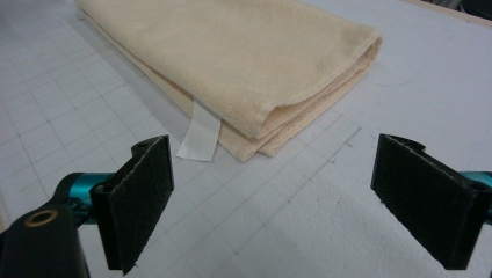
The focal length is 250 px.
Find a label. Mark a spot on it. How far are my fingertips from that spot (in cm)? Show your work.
Where the fingertips would meet: pixel (265, 153), depth ≈ 11.2 cm
Label: pixel (199, 136), depth ≈ 20.4 cm
Forward = object depth - fingertip depth = 20.4 - 11.2 = 9.2 cm
Right of the fingertips ≈ -4.6 cm
Down from the fingertips ≈ -0.9 cm
Straight-line distance = √(forward² + right² + down²) = √(9.2² + (-4.6)² + (-0.9)²) = 10.3 cm
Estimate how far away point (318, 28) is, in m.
0.250
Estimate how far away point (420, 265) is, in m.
0.141
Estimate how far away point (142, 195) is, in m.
0.078
